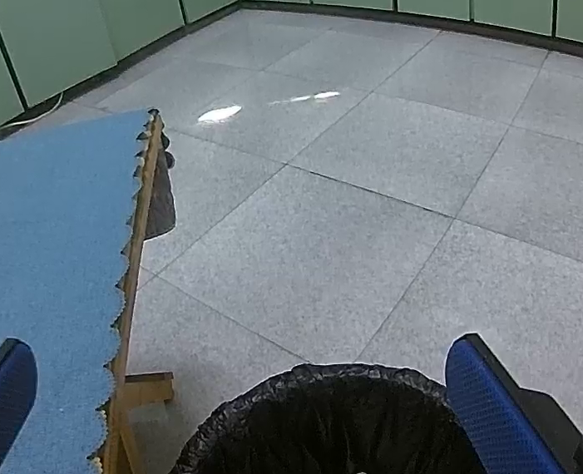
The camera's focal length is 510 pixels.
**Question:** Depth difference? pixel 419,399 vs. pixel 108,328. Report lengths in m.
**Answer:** ~0.16 m

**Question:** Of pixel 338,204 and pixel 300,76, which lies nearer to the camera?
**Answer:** pixel 338,204

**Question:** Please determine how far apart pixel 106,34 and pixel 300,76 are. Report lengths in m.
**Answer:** ~0.88 m

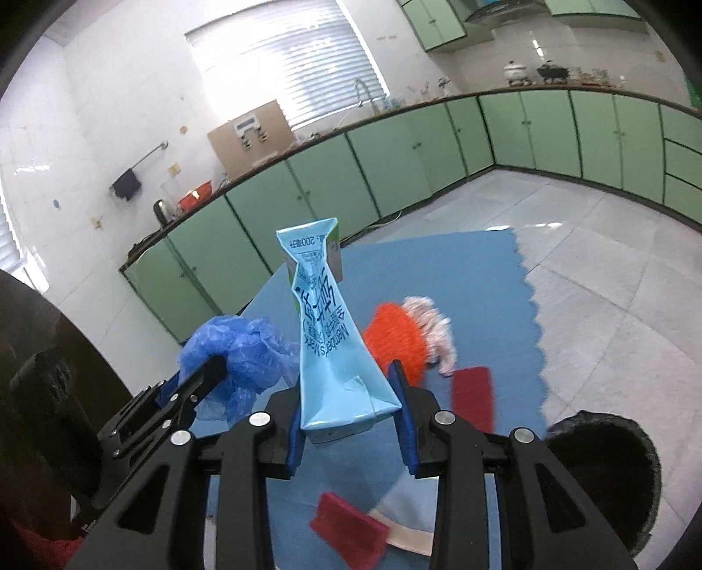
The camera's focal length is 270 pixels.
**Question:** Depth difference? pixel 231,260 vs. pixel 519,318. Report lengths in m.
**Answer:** ~1.27 m

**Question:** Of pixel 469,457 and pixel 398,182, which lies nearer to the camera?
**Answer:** pixel 469,457

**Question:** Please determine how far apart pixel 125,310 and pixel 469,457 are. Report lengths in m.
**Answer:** ~1.76 m

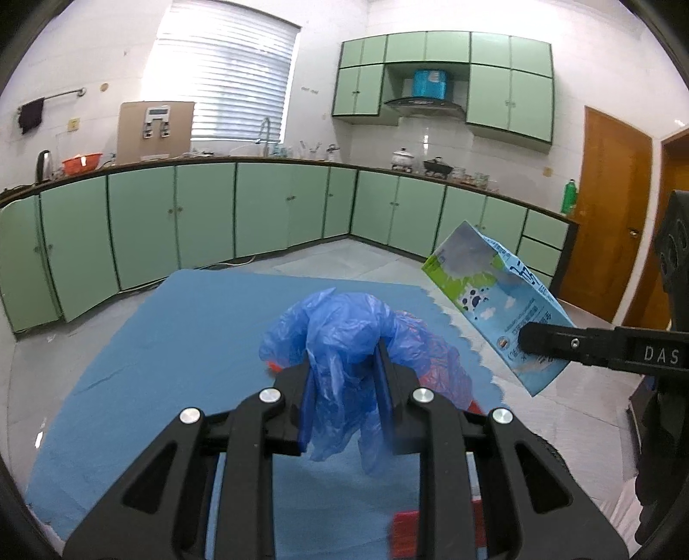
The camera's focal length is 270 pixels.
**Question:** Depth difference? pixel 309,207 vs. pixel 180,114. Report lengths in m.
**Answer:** ~0.98 m

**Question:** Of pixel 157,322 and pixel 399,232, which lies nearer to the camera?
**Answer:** pixel 157,322

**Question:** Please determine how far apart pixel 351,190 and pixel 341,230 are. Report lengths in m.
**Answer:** ~0.41 m

